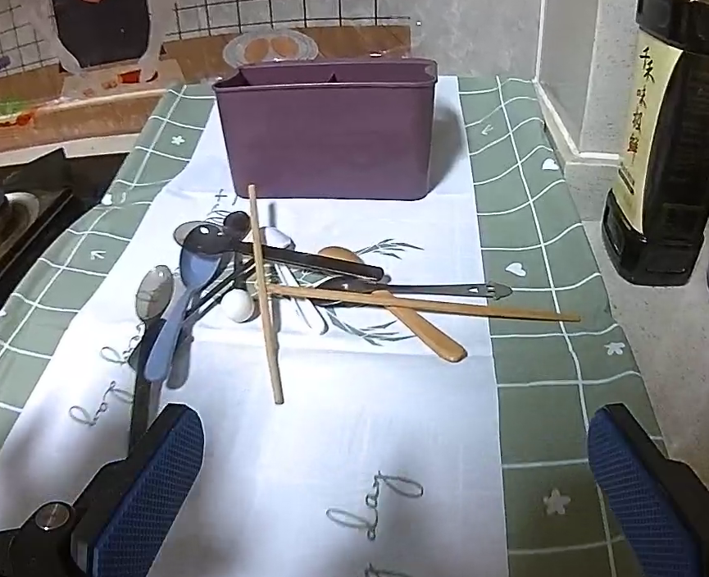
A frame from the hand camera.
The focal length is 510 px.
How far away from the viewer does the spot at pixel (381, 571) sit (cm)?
19.7

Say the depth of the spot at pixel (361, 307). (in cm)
33.1

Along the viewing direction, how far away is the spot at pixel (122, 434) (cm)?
26.2

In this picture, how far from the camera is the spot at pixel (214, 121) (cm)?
54.3

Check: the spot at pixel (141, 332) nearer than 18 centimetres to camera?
no

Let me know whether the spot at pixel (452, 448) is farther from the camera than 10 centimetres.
yes

